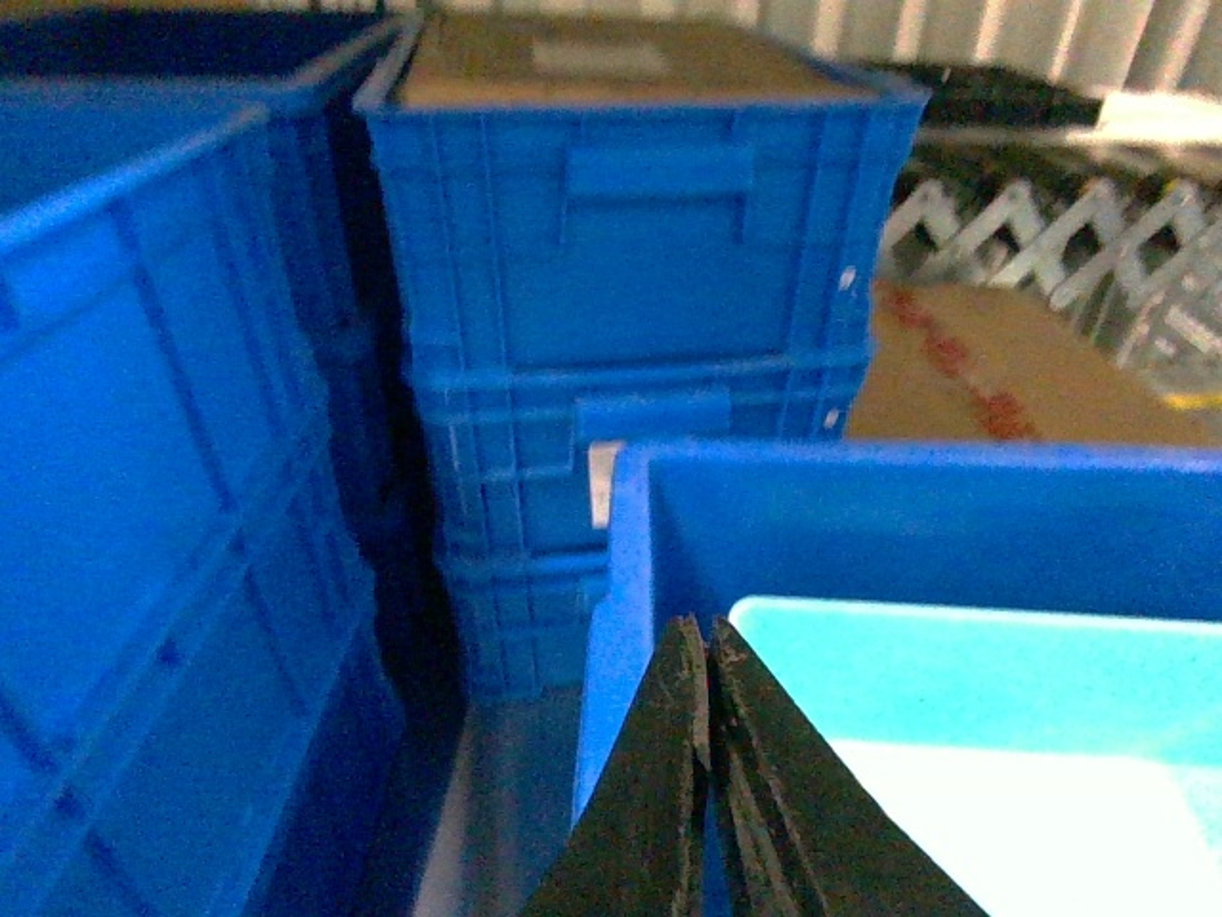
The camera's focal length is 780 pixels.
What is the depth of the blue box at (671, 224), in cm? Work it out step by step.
True size ≈ 29.7 cm
Edges: (386, 197), (877, 244)
Apparent size = √((877 - 386)² + (244 - 197)²) = 493 px
Depth = focal length × true size / apparent size = 780 × 29.7 / 493 = 47.0 cm
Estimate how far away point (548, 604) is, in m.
0.594
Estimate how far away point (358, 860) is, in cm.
54.3
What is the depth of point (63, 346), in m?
0.256
